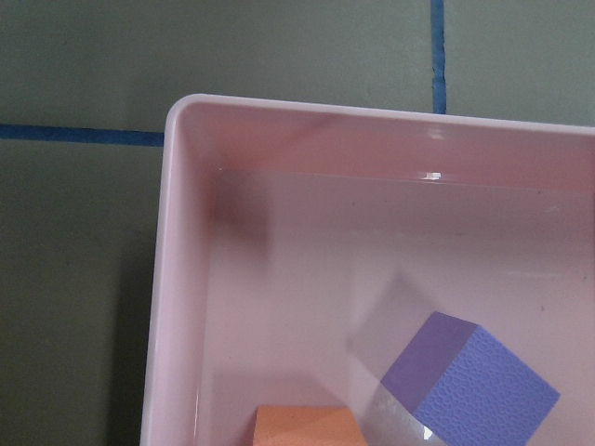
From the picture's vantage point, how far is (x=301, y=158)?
0.270 meters

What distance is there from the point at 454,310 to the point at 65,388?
26.3 cm

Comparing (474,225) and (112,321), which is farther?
(474,225)

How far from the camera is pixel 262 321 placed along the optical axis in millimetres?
288

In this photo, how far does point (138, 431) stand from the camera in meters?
0.278

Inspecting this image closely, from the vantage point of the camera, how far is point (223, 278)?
288 mm

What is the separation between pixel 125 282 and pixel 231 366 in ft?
0.294

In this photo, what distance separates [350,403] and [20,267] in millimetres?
234

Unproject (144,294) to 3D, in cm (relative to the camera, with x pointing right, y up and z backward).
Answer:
(-10.1, -4.5, -28.6)

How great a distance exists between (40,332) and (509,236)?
0.325 m

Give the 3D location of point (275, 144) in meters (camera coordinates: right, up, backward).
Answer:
(-0.013, 0.046, -0.247)

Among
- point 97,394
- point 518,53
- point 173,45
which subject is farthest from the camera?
point 518,53

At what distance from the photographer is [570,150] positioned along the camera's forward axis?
0.234m

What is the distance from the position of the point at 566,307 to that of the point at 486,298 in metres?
0.060

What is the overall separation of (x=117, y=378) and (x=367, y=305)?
0.561ft

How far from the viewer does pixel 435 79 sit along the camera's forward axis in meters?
0.318

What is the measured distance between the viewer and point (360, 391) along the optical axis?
288 millimetres

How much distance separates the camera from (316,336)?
290 mm

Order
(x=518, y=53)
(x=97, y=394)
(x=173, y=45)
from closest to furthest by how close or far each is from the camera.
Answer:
(x=97, y=394), (x=173, y=45), (x=518, y=53)

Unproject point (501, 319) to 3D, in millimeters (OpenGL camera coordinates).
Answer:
(142, -65, -301)

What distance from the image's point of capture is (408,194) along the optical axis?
30.4 centimetres

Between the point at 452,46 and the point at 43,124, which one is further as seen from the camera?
the point at 452,46
